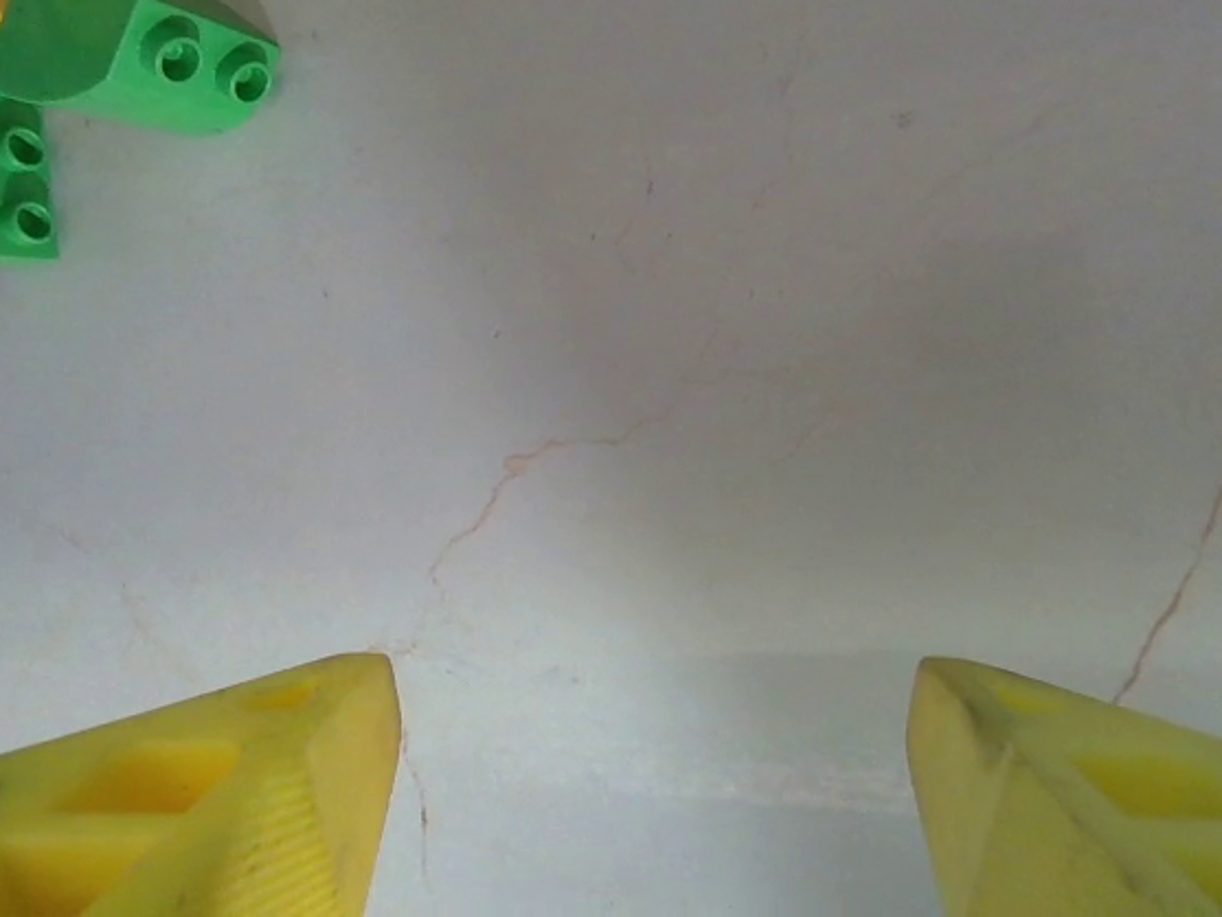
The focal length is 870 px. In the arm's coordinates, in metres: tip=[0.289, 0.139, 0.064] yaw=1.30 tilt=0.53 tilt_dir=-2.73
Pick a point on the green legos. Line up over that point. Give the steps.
Green legos: pixel (132, 40)
Spot straight below the gripper: (762, 574)
Gap right in the image: about -0.102 m
Gap up in the image: about 0.088 m
Image right, in the arm's axes = (cos(yaw), sin(yaw)) = (cos(1.30), sin(1.30)) = (0.267, 0.964)
Image up, in the arm's axes = (-sin(yaw), cos(yaw)) = (-0.964, 0.267)
Move = gap right * image right + gap up * image up = -0.102 * (0.267, 0.964) + 0.088 * (-0.964, 0.267) = (-0.112, -0.075) m
Goal = tip + move = (0.289, 0.139) + (-0.112, -0.075) = (0.177, 0.064) m
Distance to move = sqrt((-0.112)^2 + (-0.075)^2) = 0.135 m
Lined up already (within 0.02 m)? 0.135 >= 0.02, so no
